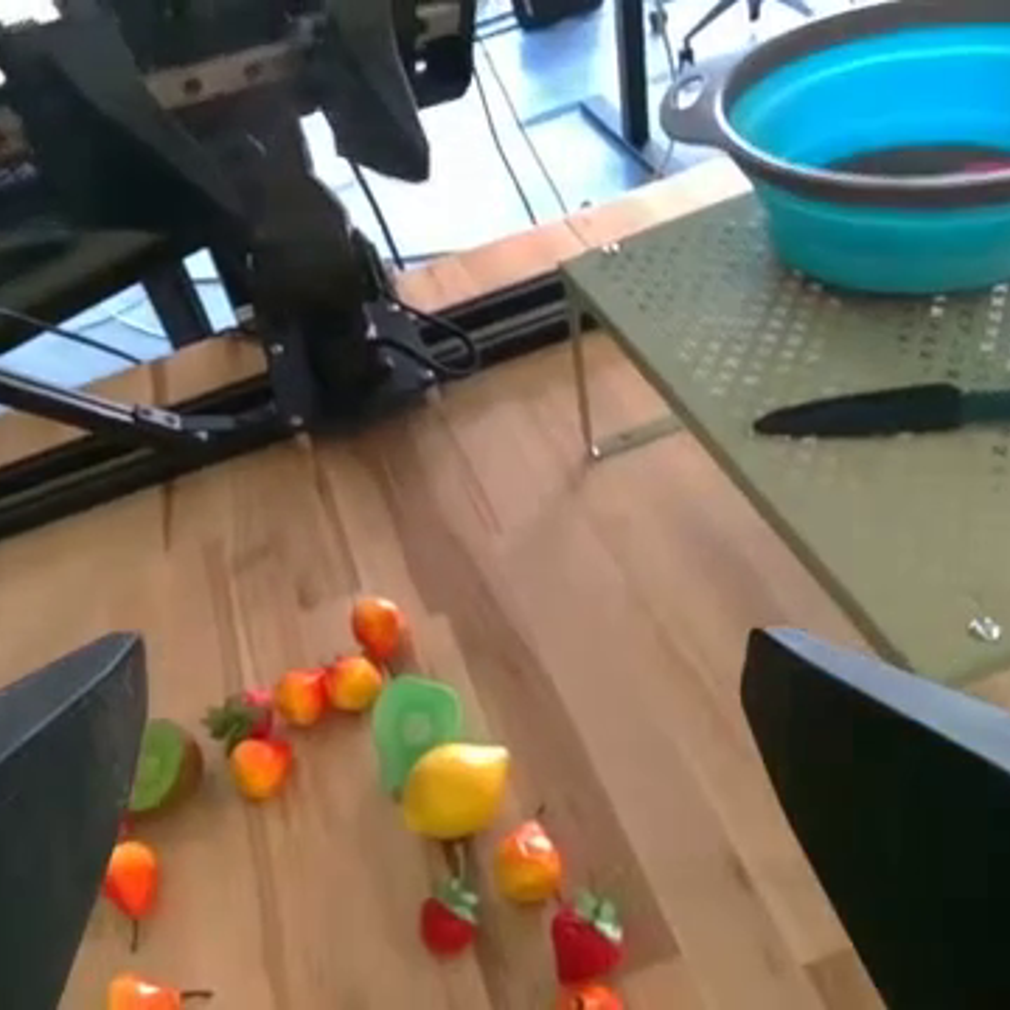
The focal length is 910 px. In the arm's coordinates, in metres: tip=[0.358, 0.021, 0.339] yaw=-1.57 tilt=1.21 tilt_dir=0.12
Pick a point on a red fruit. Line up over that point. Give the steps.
Red fruit: pixel (450, 910)
Where the gripper would land: below the picture
Offset right in the picture ~ -0.076 m
Offset up in the picture ~ 0.116 m
Picture right, in the arm's axes = (cos(yaw), sin(yaw)) = (cos(-1.57), sin(-1.57)) = (0.001, -1.000)
Picture up, in the arm's axes = (-sin(yaw), cos(yaw)) = (1.000, 0.001)
Move = offset right * picture right + offset up * picture up = -0.076 * (0.001, -1.000) + 0.116 * (1.000, 0.001) = (0.116, 0.076) m
Target = tip + move = (0.358, 0.021) + (0.116, 0.076) = (0.474, 0.097) m
Distance to move = sqrt(0.116**2 + 0.076**2) = 0.139 m
Lined up already (within 0.02 m)? 0.139 >= 0.02, so no
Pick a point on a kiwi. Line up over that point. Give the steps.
Kiwi: pixel (169, 770)
Where the gripper would land: below the picture
Offset right in the picture ~ -0.222 m
Offset up in the picture ~ 0.199 m
Picture right, in the arm's axes = (cos(yaw), sin(yaw)) = (cos(-1.57), sin(-1.57)) = (0.001, -1.000)
Picture up, in the arm's axes = (-sin(yaw), cos(yaw)) = (1.000, 0.001)
Move = offset right * picture right + offset up * picture up = -0.222 * (0.001, -1.000) + 0.199 * (1.000, 0.001) = (0.199, 0.222) m
Target = tip + move = (0.358, 0.021) + (0.199, 0.222) = (0.557, 0.243) m
Distance to move = sqrt(0.199**2 + 0.222**2) = 0.298 m
Lined up already (within 0.02 m)? 0.298 >= 0.02, so no
